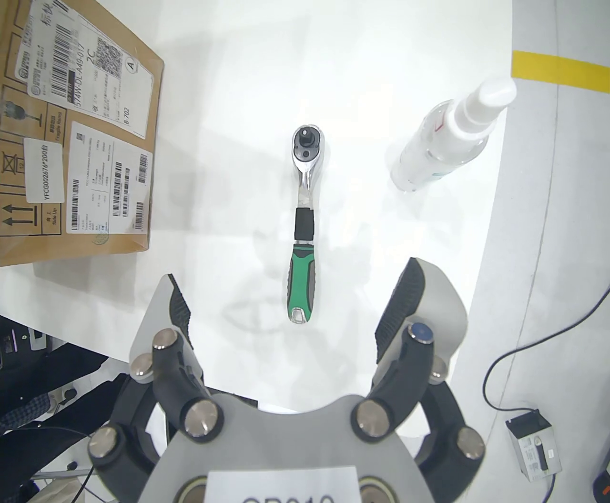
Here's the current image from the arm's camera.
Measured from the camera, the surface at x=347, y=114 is 0.235 metres away.
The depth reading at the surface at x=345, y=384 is 0.261 metres.
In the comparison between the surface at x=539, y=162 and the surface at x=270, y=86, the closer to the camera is the surface at x=270, y=86.
